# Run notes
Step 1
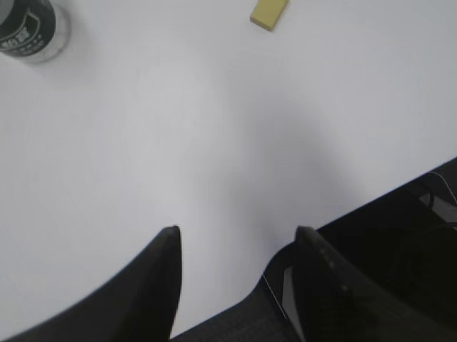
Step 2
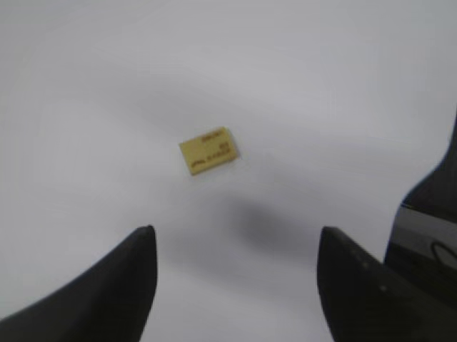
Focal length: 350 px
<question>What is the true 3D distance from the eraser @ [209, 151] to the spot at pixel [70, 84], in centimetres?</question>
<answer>10.0</answer>
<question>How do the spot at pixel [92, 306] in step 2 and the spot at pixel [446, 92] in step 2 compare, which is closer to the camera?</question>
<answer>spot at pixel [92, 306] in step 2</answer>
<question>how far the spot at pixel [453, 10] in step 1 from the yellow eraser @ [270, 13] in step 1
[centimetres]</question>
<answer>15.6</answer>
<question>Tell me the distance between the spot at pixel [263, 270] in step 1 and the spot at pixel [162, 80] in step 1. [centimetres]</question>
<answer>18.6</answer>
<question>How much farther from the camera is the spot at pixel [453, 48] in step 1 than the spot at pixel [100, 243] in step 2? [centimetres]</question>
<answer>8.5</answer>
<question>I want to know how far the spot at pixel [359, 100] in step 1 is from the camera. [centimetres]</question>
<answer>30.1</answer>
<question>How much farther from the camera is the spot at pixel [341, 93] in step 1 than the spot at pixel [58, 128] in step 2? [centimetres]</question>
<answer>7.7</answer>
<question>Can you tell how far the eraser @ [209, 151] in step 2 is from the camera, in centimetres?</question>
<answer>22.2</answer>
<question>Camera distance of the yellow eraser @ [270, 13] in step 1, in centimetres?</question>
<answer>29.4</answer>
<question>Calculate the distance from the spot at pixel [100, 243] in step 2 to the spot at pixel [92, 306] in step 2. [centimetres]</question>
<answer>15.2</answer>
